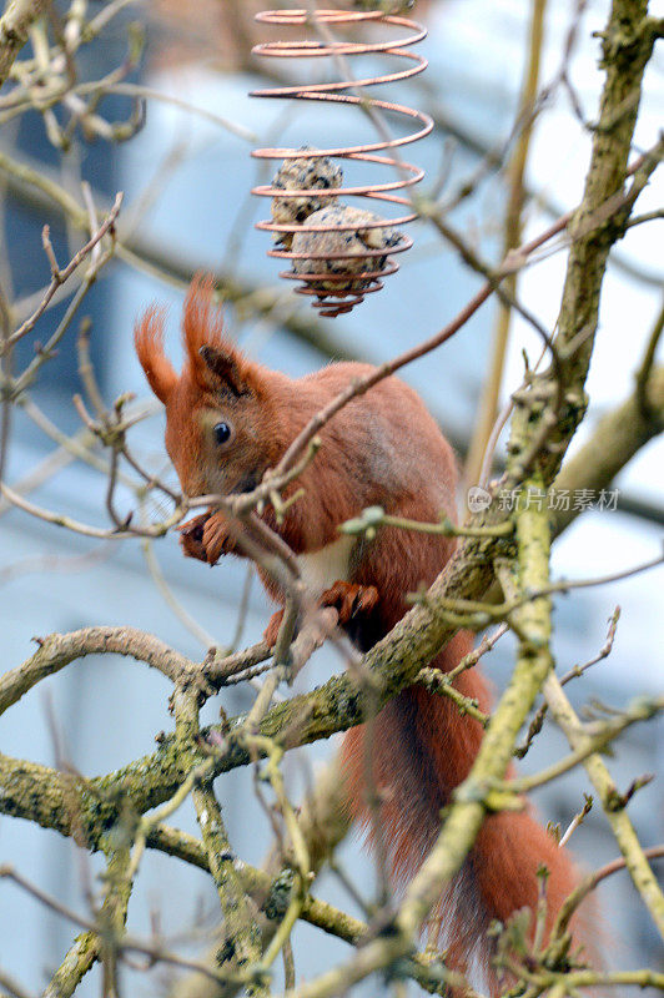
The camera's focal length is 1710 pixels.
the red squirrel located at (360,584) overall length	428 mm
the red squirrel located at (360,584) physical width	119 mm
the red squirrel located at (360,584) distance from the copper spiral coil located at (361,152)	275 mm
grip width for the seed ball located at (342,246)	55 mm
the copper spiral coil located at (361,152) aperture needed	87 mm
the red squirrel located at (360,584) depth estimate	1016 mm
